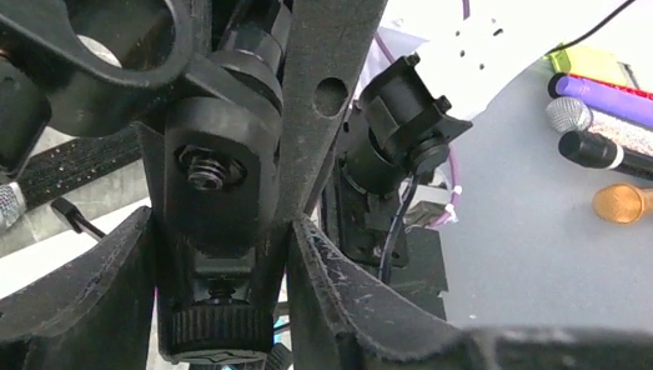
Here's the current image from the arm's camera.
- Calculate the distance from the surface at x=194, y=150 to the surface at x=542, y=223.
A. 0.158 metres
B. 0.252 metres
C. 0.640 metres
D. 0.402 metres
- C
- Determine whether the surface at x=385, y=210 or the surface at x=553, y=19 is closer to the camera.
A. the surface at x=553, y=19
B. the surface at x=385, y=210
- A
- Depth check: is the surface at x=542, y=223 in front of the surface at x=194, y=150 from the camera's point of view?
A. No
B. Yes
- A
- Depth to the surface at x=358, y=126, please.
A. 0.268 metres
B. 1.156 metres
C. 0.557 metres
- C
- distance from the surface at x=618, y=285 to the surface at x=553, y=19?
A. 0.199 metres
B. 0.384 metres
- B
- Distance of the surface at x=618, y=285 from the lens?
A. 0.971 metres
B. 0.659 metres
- B
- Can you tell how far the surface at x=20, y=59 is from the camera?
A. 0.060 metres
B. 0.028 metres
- A
